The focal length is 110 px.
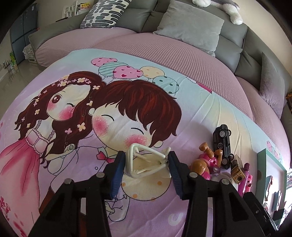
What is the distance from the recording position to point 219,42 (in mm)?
490

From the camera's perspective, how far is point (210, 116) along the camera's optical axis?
0.645ft

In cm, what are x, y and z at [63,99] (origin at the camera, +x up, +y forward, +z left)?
(4.5, 15.4, 14.2)

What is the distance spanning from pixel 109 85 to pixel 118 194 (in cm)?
17.5

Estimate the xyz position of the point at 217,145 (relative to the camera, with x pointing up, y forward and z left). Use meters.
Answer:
(-0.031, 0.148, -0.113)

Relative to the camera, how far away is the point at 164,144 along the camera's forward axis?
15.1 cm

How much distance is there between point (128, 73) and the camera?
0.218m

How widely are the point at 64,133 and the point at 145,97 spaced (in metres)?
0.143

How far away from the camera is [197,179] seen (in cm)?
6.9

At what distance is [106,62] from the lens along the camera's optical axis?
23.1cm

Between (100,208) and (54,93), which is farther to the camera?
(54,93)

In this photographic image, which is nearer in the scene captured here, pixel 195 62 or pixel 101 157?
pixel 101 157

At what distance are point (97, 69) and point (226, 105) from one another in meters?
0.328

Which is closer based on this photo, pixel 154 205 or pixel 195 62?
pixel 154 205

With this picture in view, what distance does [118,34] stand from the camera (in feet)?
1.592

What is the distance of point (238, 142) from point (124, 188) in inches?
9.36

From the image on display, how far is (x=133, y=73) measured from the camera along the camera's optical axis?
22.1 centimetres
